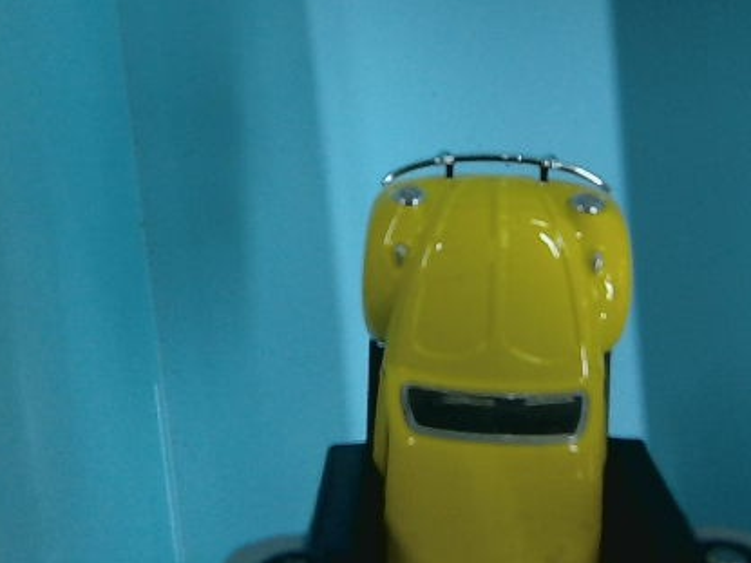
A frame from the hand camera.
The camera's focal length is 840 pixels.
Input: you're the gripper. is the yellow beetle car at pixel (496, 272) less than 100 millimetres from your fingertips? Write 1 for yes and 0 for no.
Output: 1
